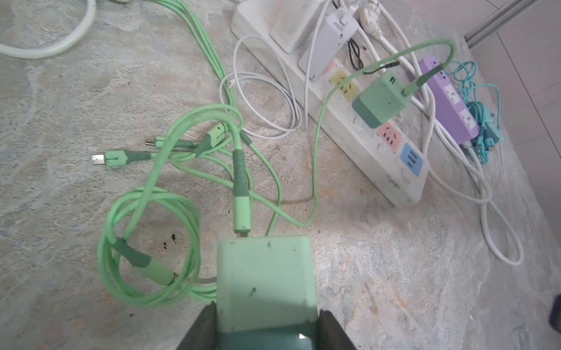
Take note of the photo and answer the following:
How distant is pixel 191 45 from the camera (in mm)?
247

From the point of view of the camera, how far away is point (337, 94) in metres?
0.286

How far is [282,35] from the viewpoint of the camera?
0.257 meters

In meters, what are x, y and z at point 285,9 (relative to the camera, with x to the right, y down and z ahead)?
(0.004, -0.156, 0.239)

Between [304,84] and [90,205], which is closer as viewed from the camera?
[90,205]

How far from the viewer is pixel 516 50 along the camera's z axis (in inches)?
26.25

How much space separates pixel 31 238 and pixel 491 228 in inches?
23.39

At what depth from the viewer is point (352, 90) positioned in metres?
0.305

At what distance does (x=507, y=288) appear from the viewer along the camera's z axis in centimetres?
37.8

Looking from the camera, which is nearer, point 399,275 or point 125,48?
point 125,48

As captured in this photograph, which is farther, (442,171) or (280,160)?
(442,171)

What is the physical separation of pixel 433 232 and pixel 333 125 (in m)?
0.207

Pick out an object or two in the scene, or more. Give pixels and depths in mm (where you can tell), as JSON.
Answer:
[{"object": "white power strip", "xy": [344, 127], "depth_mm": 278}, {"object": "yellow socket", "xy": [349, 92], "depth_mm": 300}, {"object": "green cable", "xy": [241, 201]}, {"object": "green charger plug", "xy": [264, 279], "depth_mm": 89}]

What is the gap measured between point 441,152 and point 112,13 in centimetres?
50.3

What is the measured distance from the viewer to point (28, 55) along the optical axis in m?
0.164

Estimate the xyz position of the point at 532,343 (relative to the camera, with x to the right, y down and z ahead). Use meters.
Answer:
(0.371, 0.233, 0.358)

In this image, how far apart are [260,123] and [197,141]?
0.246 feet

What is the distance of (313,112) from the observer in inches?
11.45
